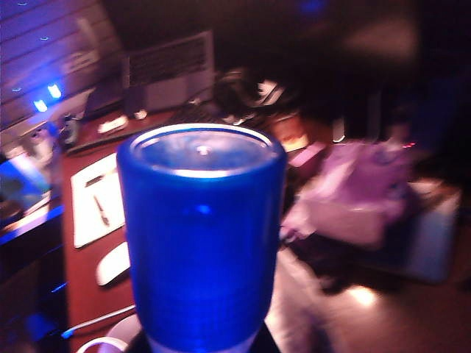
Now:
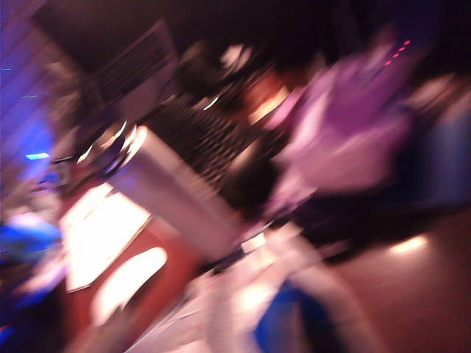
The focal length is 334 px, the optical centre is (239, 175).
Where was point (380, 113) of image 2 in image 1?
[388, 192]
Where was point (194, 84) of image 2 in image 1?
[227, 101]
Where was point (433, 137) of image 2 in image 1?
[418, 222]
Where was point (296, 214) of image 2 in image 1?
[293, 245]
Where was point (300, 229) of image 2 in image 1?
[294, 259]
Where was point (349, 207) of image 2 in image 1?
[339, 254]
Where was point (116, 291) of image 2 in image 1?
[110, 260]
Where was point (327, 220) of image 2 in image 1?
[319, 259]
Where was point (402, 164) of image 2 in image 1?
[389, 235]
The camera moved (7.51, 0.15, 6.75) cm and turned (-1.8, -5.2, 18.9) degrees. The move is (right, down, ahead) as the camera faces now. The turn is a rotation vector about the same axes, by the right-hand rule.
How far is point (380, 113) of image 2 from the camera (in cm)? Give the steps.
In image 1: (388, 192)
Lens distortion: small
With the camera's turn undone = (388, 192) rotated by (1.8, 5.2, -18.9) degrees = (421, 126)
Disparity in x = 421 - 380 = 41 px
Pixels from centre = 421 - 239 = 182 px
Depth = (focal length × move right - pixels from centre × move ahead) / disparity = (334 × 7.51 - 182 × 6.75) / 41 = (2508.34 - 1228.5) / 41 = 1279.84 / 41 = 31.2 cm
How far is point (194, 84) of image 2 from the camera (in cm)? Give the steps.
In image 1: (227, 101)
Lens distortion: small
With the camera's turn undone = (227, 101) rotated by (1.8, 5.2, -18.9) degrees = (232, 93)
Disparity in x = 232 - 194 = 38 px
Pixels from centre = 232 - 239 = -7 px
Depth = (focal length × move right - pixels from centre × move ahead) / disparity = (334 × 7.51 - (-7) × 6.75) / 38 = (2508.34 - (-47.25)) / 38 = 2555.59 / 38 = 67.3 cm
